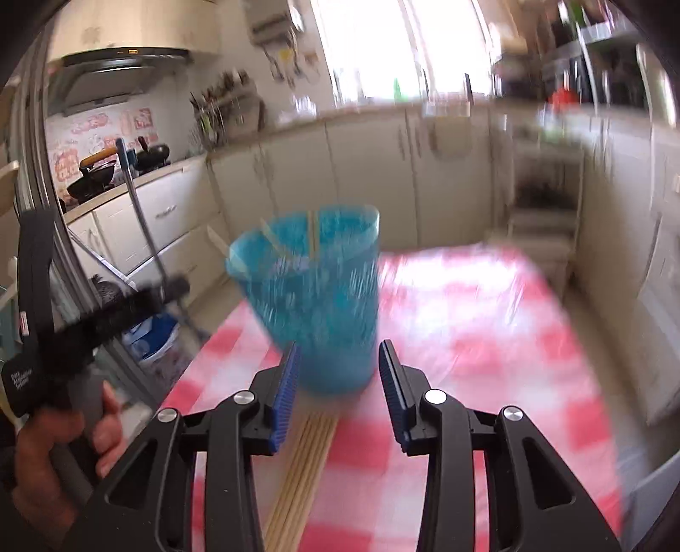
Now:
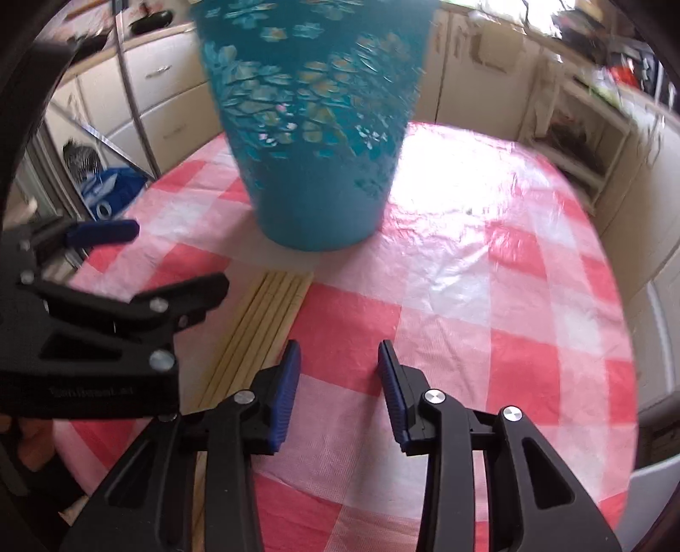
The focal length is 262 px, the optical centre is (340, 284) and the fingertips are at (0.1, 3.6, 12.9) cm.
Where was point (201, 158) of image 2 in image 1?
[237, 325]
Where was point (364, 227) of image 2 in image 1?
[366, 366]
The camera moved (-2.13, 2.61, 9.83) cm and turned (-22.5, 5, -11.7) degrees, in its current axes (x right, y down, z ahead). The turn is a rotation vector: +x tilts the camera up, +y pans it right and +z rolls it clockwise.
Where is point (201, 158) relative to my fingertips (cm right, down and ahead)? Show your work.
In image 1: (237, 325)
Lens distortion: too large to triangulate
Depth by eye ~ 23.9 cm
Right of the camera ~ -15.6 cm
Down from the camera ~ -14.2 cm
Offset = (right, down, depth) - fingertips = (-15.6, -14.2, 23.9) - (0.1, 3.6, 12.9) = (-15.7, -17.8, 11.0) cm
If I closed now, would that point be between the fingertips? no
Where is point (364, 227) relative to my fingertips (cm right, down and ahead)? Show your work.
In image 1: (366, 366)
Lens distortion: too large to triangulate
Depth by eye ~ 16.0 cm
Right of the camera = (x - centre x) * depth / focal length = (364 - 340) * 16.0 / 262 = 1.5 cm
Down from the camera = (y - centre y) * depth / focal length = (227 - 284) * 16.0 / 262 = -3.5 cm
Offset = (right, down, depth) - fingertips = (1.5, -3.5, 16.0) - (0.1, 3.6, 12.9) = (1.4, -7.1, 3.1) cm
If I closed now, would that point be between the fingertips? no
